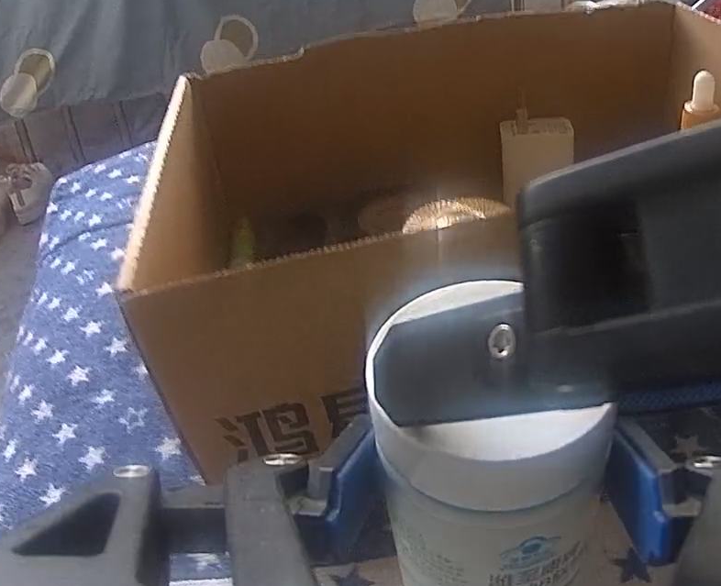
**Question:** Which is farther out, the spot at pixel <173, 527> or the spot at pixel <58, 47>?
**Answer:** The spot at pixel <58, 47>

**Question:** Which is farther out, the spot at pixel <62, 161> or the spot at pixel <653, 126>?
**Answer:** The spot at pixel <62, 161>

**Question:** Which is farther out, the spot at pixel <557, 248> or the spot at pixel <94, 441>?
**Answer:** The spot at pixel <94, 441>

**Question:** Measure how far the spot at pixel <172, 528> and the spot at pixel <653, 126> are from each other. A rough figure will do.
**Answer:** ~43 centimeters

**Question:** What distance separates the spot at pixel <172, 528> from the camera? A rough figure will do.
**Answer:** ~10 centimeters

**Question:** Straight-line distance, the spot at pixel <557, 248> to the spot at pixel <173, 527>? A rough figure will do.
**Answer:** ~7 centimeters

